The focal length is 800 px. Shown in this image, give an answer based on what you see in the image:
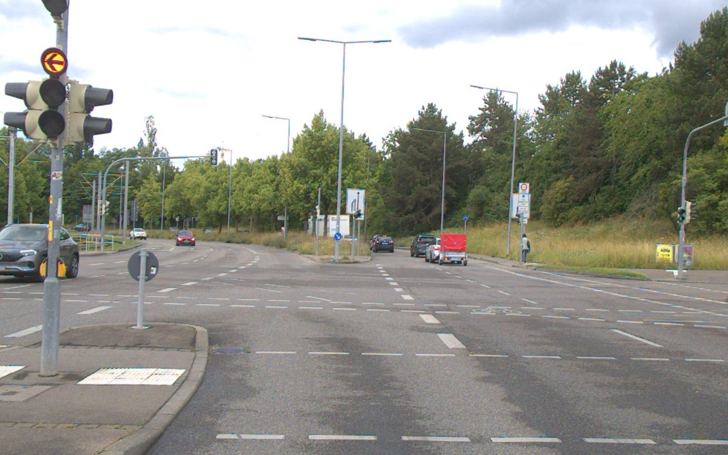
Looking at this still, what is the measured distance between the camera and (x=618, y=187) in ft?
222

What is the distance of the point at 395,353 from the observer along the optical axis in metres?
10.1

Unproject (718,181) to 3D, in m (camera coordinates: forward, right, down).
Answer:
(48.72, 21.77, -2.68)

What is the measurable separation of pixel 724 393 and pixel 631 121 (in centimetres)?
5668

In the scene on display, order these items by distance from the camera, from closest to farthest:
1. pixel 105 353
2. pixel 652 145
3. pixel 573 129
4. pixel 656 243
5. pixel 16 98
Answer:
pixel 16 98 → pixel 105 353 → pixel 656 243 → pixel 652 145 → pixel 573 129

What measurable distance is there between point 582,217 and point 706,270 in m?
33.4

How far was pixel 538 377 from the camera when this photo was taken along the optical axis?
8.57 meters

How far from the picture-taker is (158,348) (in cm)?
1008

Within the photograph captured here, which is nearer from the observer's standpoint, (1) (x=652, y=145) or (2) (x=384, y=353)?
(2) (x=384, y=353)

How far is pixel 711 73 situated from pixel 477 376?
51427mm

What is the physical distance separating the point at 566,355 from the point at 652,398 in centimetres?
250

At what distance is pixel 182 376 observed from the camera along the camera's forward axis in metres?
8.17

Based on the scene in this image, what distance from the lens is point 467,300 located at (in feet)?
61.7

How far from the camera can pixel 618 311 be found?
1669cm

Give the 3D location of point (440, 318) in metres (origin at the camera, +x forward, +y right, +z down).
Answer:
(14.77, 1.41, 1.60)

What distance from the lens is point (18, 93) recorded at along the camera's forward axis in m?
7.92

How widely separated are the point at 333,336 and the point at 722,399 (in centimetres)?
566

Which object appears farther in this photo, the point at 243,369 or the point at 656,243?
the point at 656,243

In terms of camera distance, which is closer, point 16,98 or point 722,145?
point 16,98

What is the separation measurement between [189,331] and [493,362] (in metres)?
4.24

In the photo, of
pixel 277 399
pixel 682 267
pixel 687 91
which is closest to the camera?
pixel 277 399

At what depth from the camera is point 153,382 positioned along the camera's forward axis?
7.81 meters

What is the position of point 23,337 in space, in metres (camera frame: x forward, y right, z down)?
(11.06, -4.67, 1.44)
